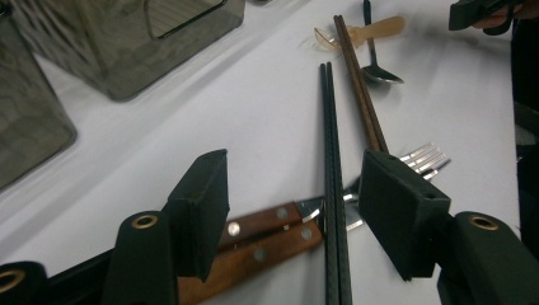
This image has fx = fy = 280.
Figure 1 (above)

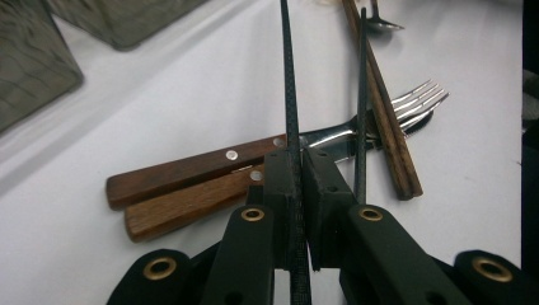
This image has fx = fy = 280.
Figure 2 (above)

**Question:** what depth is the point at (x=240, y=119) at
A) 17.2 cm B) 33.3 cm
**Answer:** A

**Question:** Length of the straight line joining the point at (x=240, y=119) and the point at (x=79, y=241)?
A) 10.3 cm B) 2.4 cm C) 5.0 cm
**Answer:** A

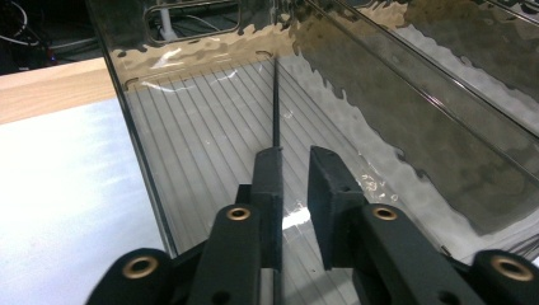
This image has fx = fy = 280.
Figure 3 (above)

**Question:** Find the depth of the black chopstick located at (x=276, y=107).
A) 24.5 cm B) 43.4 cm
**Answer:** A

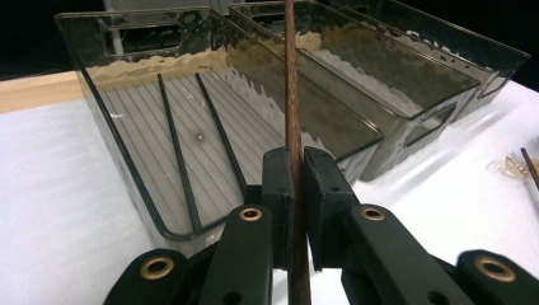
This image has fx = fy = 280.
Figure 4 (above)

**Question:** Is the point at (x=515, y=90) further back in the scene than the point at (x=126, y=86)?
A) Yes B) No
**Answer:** A

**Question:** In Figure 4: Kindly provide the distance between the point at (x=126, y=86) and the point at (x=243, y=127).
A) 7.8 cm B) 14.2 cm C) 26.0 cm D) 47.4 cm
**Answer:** B

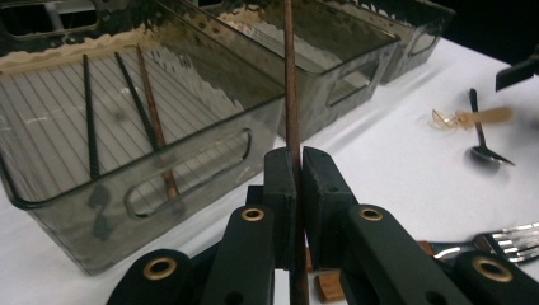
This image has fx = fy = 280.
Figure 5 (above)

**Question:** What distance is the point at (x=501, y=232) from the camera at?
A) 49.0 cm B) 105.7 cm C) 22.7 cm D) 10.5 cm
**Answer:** C

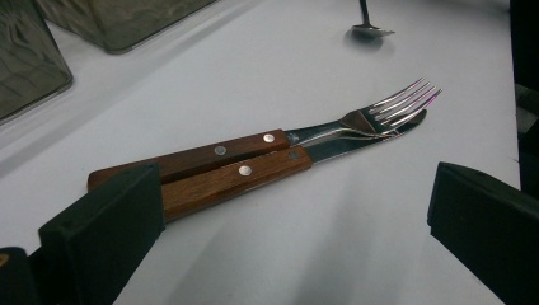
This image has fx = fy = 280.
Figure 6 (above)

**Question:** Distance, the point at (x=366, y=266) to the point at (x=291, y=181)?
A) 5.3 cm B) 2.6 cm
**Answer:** A

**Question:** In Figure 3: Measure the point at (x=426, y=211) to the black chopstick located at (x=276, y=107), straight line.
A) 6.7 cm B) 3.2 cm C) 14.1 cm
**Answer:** C

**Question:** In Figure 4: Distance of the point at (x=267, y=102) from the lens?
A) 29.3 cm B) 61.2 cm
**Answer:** A

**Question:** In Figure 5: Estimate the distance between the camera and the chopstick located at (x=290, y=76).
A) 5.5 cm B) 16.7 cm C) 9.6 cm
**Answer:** B

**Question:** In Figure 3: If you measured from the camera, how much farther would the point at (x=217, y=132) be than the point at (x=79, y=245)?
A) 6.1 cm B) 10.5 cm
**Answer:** A

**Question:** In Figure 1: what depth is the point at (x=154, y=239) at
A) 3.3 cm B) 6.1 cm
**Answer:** B

